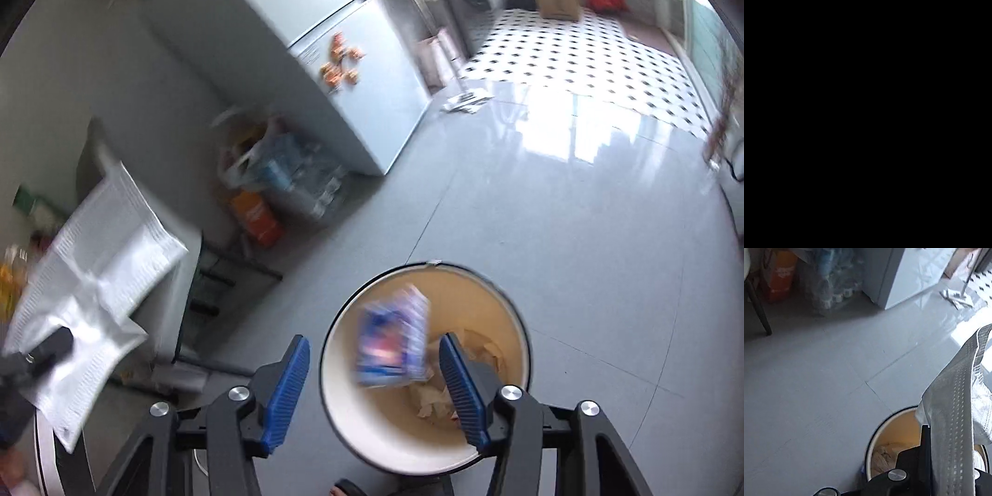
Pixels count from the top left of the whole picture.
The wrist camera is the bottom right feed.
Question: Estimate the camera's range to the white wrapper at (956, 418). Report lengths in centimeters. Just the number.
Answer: 8.9

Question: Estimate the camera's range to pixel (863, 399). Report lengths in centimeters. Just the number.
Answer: 83.7

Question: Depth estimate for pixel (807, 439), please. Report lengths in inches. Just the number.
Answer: 29.2

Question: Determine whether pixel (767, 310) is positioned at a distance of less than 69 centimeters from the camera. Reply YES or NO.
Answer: NO.

